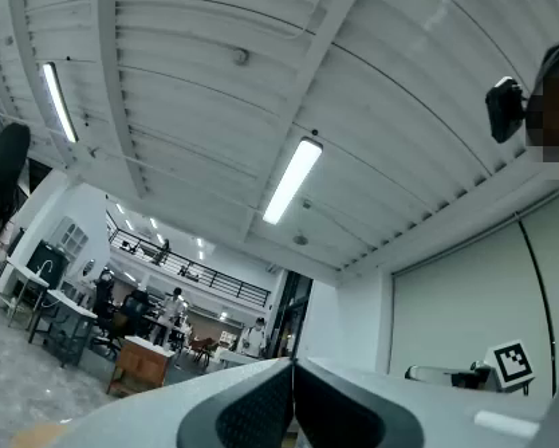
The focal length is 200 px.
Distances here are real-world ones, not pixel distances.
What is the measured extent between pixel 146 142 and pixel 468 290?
4105mm

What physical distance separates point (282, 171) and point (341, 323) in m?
2.479

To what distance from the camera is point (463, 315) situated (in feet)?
4.680

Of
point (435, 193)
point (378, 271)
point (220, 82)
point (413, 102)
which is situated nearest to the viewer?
point (413, 102)

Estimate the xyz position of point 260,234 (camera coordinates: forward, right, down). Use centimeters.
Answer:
(334.0, -31.0, 16.1)

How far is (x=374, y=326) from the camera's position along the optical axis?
7.237ft

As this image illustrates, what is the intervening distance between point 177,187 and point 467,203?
3695mm

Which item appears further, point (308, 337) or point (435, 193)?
point (308, 337)

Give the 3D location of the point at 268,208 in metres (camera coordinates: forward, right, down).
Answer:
(2.241, -0.118, -0.171)

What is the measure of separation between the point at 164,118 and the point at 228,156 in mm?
843

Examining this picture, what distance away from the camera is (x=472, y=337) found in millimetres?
1225

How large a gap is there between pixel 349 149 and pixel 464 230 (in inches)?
56.78

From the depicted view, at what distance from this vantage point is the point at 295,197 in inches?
97.57

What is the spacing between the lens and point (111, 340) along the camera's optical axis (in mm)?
2303

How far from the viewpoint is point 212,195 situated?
9.440 ft

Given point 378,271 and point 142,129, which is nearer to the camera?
point 142,129

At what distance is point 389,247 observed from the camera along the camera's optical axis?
2.570 m

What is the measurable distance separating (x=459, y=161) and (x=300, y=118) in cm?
147.8

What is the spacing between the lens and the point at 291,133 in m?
1.843

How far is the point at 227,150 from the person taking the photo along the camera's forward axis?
2197 millimetres

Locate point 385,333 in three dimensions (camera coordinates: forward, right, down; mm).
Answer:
(2097, 1333, 1340)

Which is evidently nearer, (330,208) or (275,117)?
(275,117)

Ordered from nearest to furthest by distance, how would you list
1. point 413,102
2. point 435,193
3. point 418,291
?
1. point 413,102
2. point 435,193
3. point 418,291
